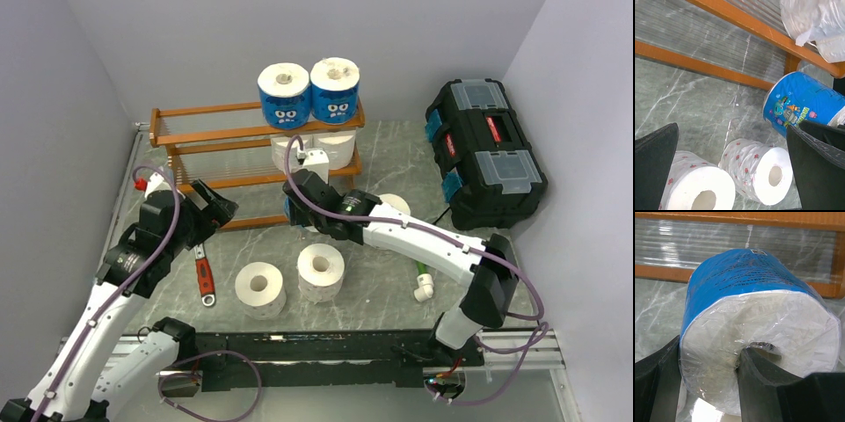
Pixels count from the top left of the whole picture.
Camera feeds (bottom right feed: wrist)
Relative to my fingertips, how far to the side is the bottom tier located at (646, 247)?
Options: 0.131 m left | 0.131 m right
0.131 m left
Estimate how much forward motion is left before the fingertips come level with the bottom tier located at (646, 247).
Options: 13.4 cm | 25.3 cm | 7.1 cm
25.3 cm
